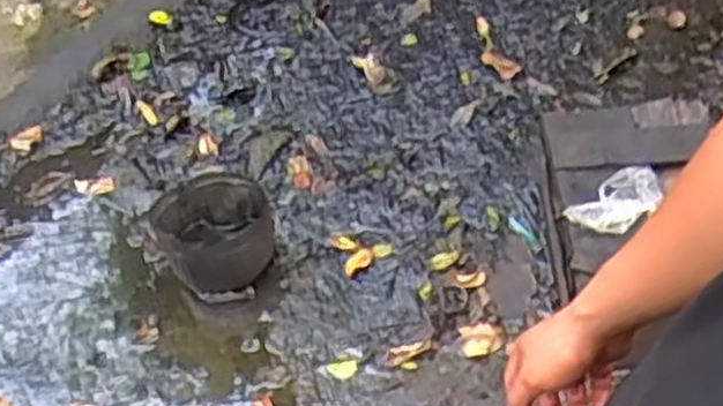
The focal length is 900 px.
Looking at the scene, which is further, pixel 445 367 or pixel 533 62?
pixel 533 62

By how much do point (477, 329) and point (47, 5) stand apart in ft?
4.686

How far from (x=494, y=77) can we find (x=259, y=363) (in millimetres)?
846

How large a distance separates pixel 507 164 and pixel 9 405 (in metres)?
1.048

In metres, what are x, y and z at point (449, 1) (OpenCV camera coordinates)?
(0.213, -0.485, 2.163)

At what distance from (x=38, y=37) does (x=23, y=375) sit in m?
0.968

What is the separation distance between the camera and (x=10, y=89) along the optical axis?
83.44 inches

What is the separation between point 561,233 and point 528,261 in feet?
0.627

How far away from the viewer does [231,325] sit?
1664mm

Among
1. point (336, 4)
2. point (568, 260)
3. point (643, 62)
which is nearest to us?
point (568, 260)

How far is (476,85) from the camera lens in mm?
1988

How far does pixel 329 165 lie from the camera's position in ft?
6.164

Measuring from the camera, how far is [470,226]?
1743mm

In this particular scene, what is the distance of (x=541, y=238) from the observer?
167.7cm

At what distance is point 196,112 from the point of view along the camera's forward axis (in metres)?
1.999

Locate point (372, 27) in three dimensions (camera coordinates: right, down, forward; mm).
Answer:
(26, -420, 2144)

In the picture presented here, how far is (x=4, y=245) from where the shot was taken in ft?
5.986

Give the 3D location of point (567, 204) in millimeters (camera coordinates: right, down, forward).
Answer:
(342, 3, 1487)

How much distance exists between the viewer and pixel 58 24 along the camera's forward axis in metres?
2.273

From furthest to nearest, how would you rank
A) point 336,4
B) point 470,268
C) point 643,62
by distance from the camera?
1. point 336,4
2. point 643,62
3. point 470,268

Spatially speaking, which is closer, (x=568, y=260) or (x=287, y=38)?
(x=568, y=260)

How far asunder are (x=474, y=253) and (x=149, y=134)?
0.777 m

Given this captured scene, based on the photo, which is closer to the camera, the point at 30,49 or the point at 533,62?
the point at 533,62
